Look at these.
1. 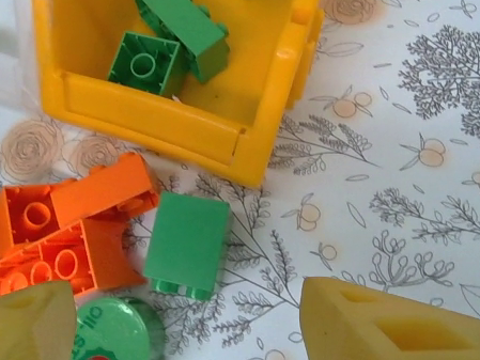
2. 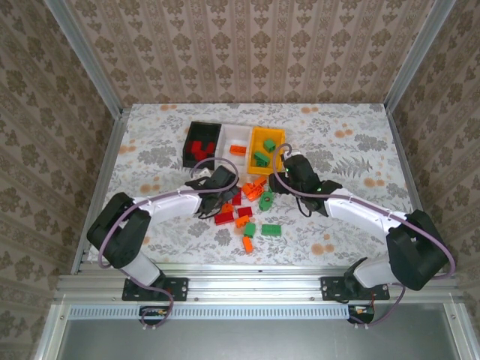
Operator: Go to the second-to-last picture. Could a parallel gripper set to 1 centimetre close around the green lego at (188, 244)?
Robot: no
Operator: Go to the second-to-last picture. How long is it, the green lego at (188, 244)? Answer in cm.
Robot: approximately 4.7 centimetres
